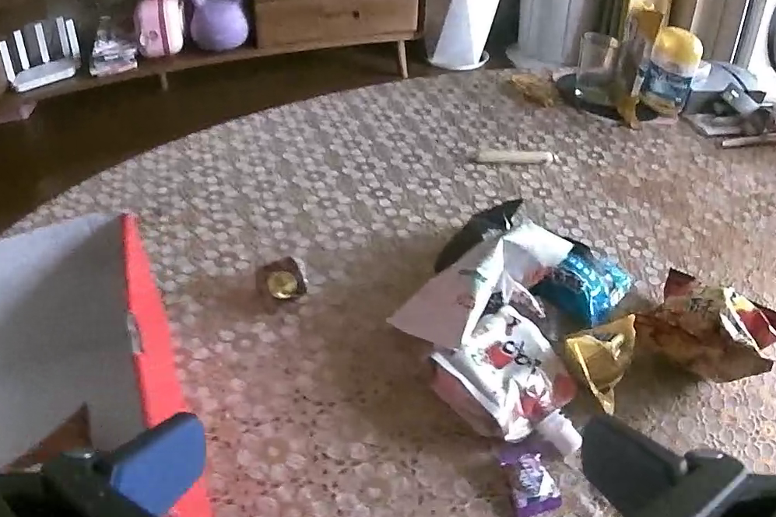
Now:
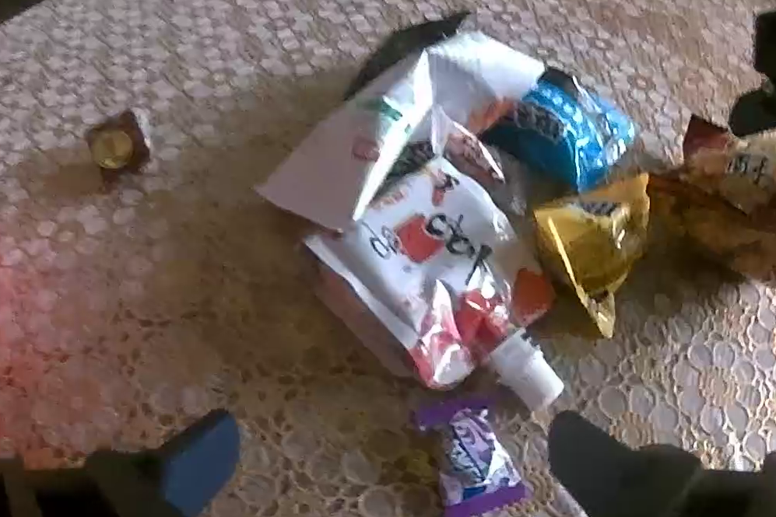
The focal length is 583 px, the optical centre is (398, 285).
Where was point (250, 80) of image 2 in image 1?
[365, 239]
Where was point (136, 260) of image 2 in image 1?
[304, 362]
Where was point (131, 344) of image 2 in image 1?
[310, 416]
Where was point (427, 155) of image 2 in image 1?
[499, 303]
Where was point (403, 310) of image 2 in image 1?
[493, 396]
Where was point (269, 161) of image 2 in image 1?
[389, 300]
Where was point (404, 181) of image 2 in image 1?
[488, 320]
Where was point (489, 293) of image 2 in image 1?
[539, 387]
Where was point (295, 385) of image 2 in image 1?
[422, 442]
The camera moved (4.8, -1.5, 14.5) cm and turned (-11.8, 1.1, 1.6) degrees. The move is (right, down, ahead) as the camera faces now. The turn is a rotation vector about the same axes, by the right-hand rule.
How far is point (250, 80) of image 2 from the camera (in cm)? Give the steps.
In image 1: (365, 239)
Lens distortion: too large to triangulate
Depth ~ 32.1 cm
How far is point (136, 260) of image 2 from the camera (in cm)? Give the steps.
In image 1: (304, 362)
Lens distortion: too large to triangulate
Depth ~ 24.6 cm
